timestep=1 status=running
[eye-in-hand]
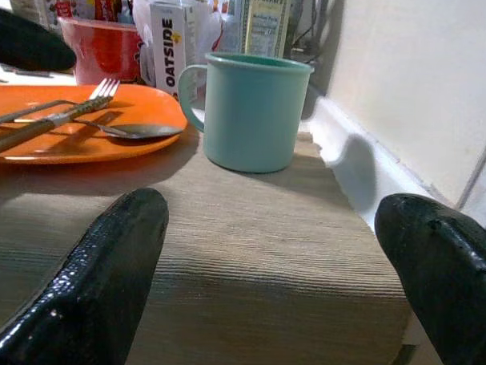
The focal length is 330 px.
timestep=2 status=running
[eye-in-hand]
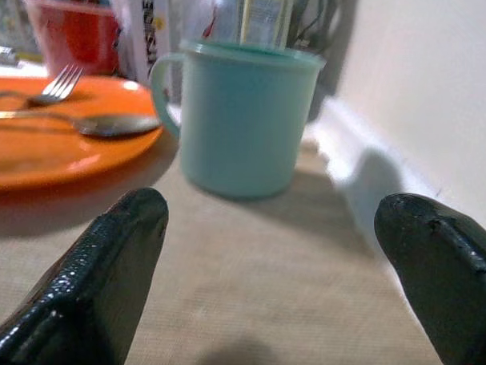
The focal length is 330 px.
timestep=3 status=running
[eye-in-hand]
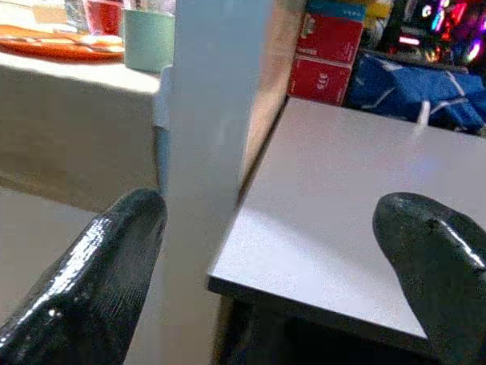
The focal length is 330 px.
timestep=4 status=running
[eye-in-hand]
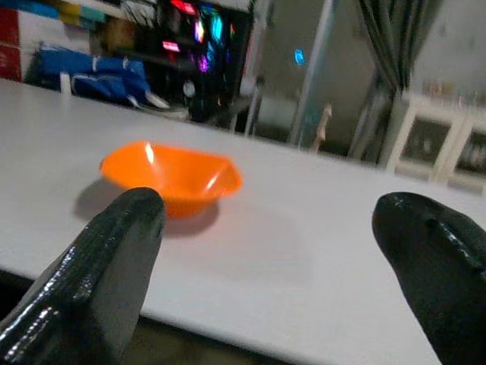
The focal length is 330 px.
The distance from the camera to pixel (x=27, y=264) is 28 cm.
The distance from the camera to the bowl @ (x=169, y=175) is 48 cm.
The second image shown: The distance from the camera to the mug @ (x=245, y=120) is 17 cm.
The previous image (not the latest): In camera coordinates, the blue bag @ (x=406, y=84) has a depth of 79 cm.
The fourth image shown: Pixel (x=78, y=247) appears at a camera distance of 7 cm.
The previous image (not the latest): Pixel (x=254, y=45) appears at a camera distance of 31 cm.
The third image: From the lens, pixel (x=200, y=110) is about 36 cm away.
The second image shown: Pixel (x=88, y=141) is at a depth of 22 cm.
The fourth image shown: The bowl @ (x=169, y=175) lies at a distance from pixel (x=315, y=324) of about 29 cm.
